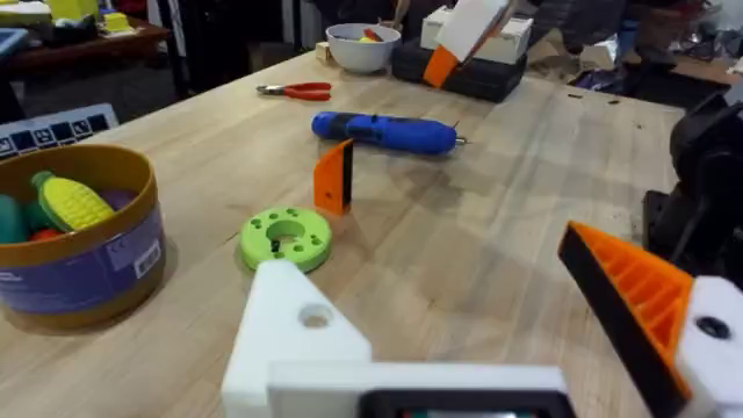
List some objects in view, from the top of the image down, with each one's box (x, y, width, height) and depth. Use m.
1. white box: [420, 6, 113, 58]; 0.758 m
2. white bowl: [326, 23, 75, 50]; 0.819 m
3. black case: [391, 39, 136, 64]; 0.764 m
4. small wooden block: [316, 42, 17, 22]; 0.921 m
5. red-handled pliers: [257, 82, 74, 19]; 0.765 m
6. blue electric screwdriver: [311, 111, 156, 43]; 0.575 m
7. brown bucket: [0, 144, 166, 186]; 0.301 m
8. yellow toy corn: [31, 171, 83, 61]; 0.318 m
9. green plastic disc: [240, 208, 92, 64]; 0.431 m

